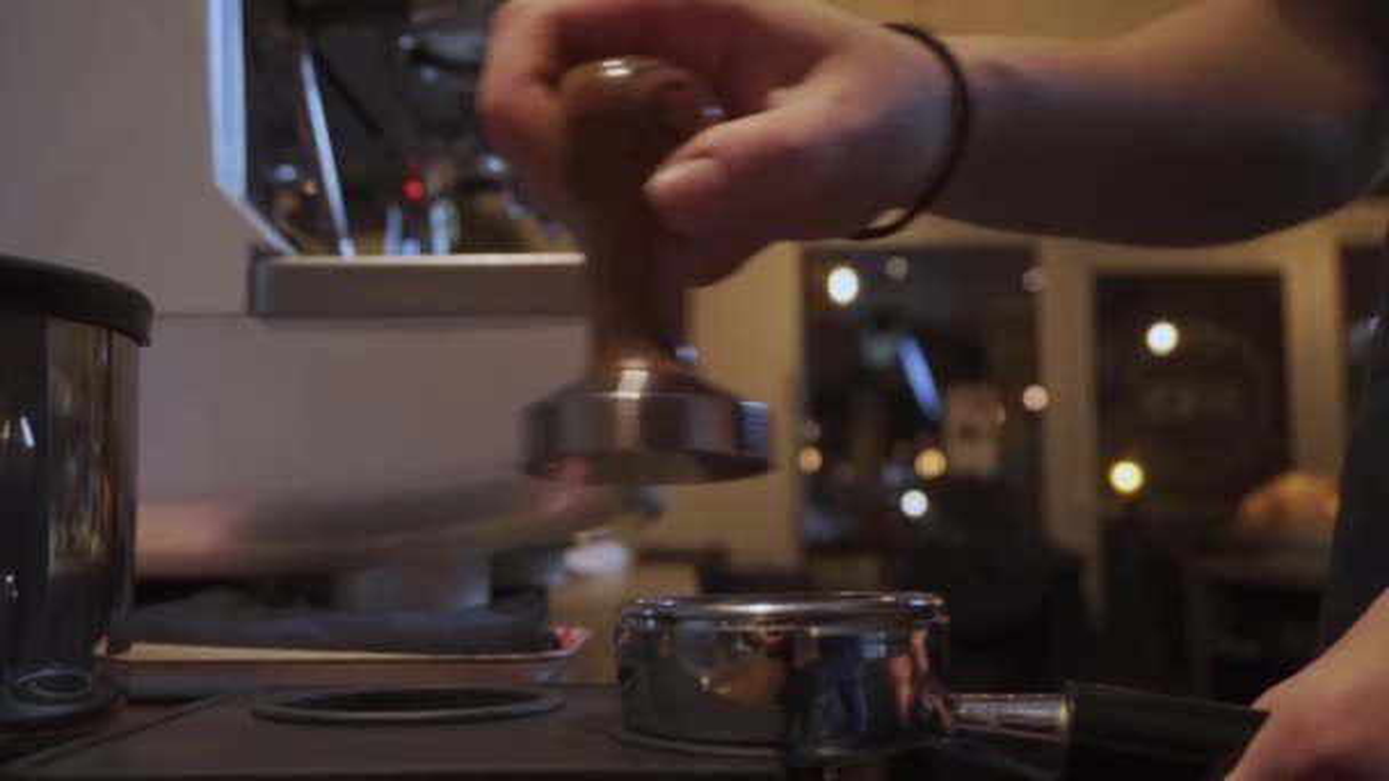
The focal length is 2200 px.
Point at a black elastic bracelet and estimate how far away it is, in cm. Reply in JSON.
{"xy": [951, 140], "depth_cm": 55.8}
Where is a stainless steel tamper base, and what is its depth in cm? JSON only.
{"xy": [645, 430], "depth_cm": 48.5}
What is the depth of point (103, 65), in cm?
76.2
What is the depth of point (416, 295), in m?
0.777
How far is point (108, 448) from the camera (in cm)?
57.3
